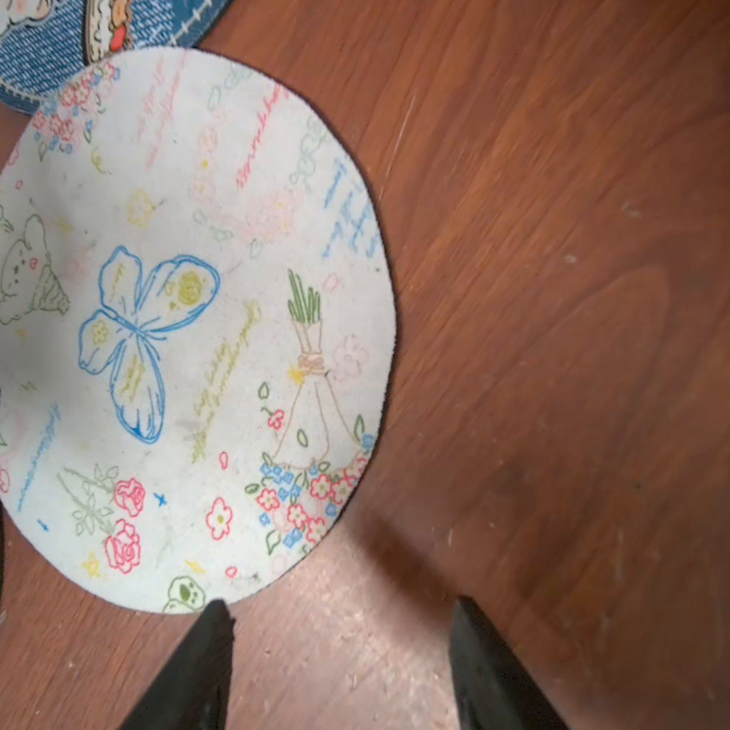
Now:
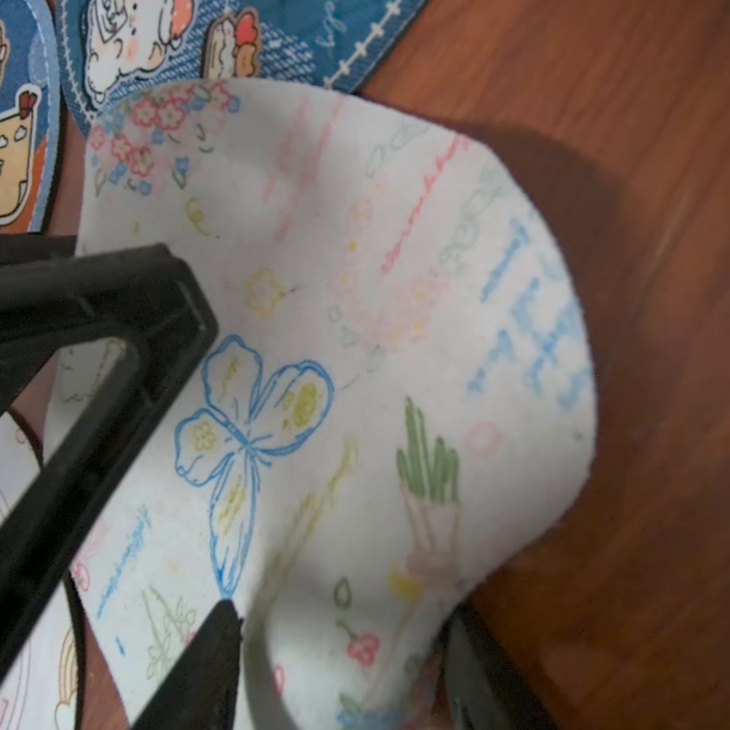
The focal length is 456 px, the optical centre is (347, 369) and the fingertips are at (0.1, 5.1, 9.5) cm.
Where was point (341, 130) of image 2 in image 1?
[187, 76]
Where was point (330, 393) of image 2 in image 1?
[215, 276]
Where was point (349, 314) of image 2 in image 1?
[214, 216]
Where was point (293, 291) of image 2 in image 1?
[162, 204]
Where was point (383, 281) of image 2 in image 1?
[241, 193]
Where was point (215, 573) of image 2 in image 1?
[130, 432]
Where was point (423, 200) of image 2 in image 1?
[260, 133]
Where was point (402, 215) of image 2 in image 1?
[244, 142]
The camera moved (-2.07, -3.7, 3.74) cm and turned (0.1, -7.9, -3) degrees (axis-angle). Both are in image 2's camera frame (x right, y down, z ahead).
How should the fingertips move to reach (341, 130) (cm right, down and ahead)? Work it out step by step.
In image 1: (187, 76)
Lens distortion: small
Without the rotation = (187, 76) rotated by (-0.1, 7.9, 3) degrees = (270, 81)
Disparity in x = 270 - 341 = -71 px
Pixels from centre = 270 - 347 = -77 px
Depth = (focal length * move right - pixels from centre * move ahead) / disparity = (456 * (-2.07) - (-77) * 3.74) / (-71) = (-943.92 - (-287.98)) / (-71) = -655.94 / (-71) = 9.2 cm
Right of the camera ~ -0.1 cm
Down from the camera ~ -4.5 cm
From the fingertips = (right, down, depth) - fingertips = (-0.1, -4.5, 9.2) - (0.1, 5.1, 9.5) = (-0.2, -9.6, -0.3) cm
Is that point where the fingertips would close? no
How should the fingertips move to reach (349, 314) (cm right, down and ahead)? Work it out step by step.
In image 1: (214, 216)
Lens distortion: small, but non-square pixels can throw off triangulation
Estimated depth ~ 10.0 cm
Right of the camera = (x - centre x) * depth / focal length = (349 - 347) * 10.0 / 456 = 0.0 cm
Down from the camera = (y - centre y) * depth / focal length = (314 - 369) * 10.0 / 456 = -1.2 cm
From the fingertips = (right, down, depth) - fingertips = (0.0, -1.2, 10.0) - (0.1, 5.1, 9.5) = (-0.1, -6.3, 0.5) cm
Is that point where the fingertips would close? no
